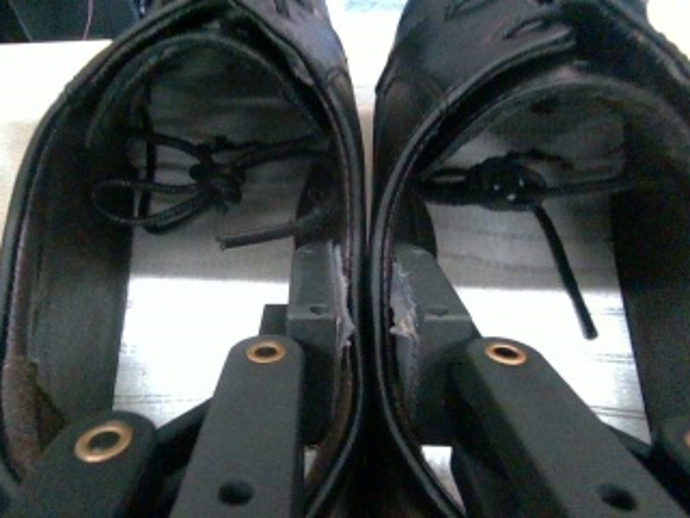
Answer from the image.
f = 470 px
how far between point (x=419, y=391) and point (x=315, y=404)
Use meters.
about 0.018 m

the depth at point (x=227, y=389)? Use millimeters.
about 64 mm

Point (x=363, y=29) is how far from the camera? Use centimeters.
about 33.6 cm

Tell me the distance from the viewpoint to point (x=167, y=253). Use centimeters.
about 21.7 cm

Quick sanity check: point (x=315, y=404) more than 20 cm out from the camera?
no

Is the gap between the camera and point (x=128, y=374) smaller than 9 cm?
no

